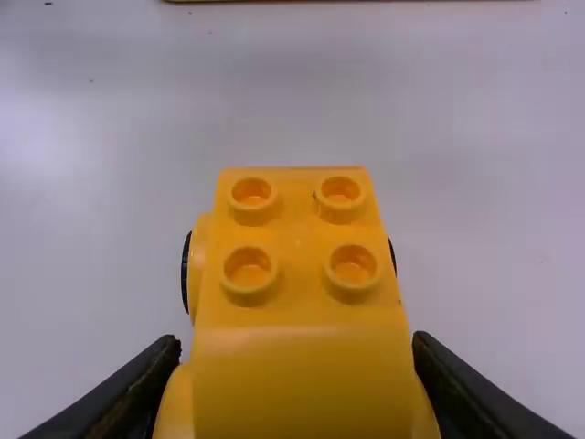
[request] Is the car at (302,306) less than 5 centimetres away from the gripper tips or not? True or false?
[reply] true
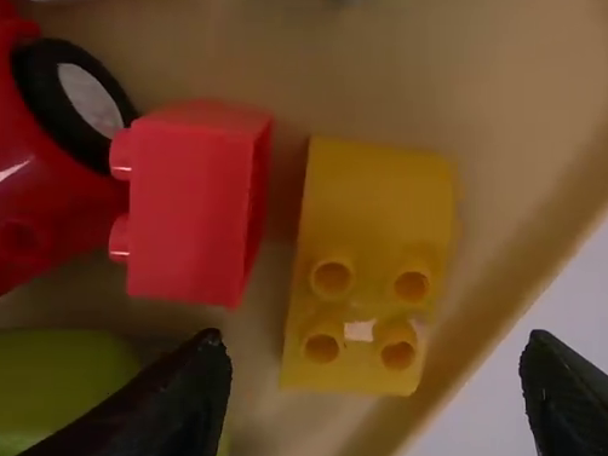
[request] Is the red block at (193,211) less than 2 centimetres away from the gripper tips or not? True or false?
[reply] false
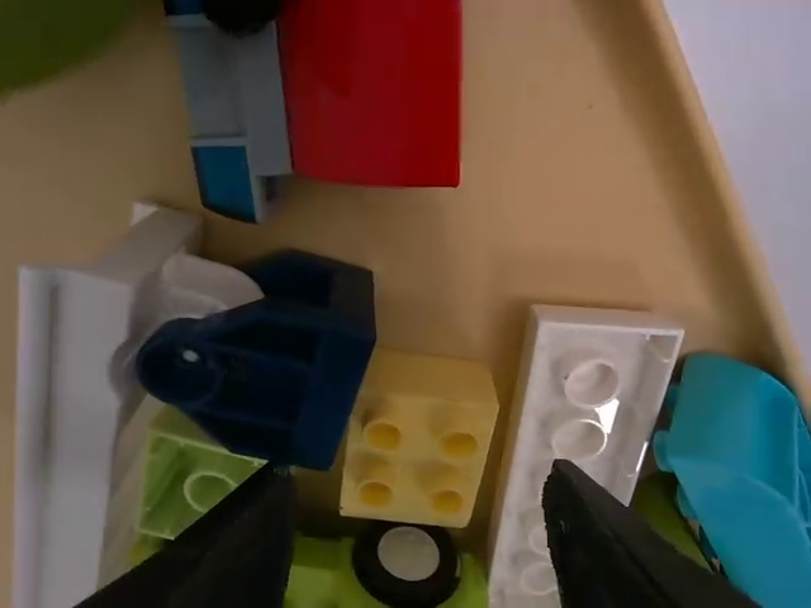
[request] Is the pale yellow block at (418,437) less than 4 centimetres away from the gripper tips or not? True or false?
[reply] true
